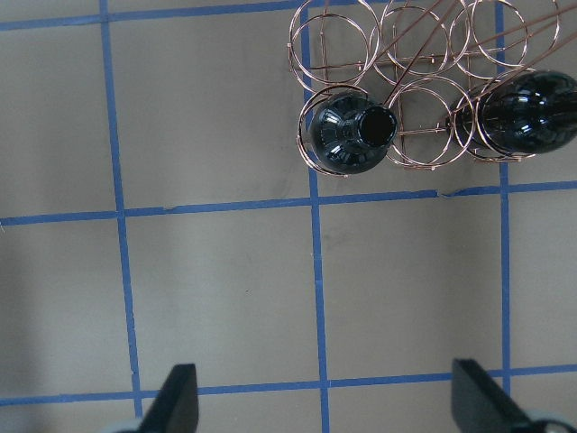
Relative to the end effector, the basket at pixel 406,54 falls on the right.
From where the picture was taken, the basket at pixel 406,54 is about 502 mm away.
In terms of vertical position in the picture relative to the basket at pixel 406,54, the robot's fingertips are further down.
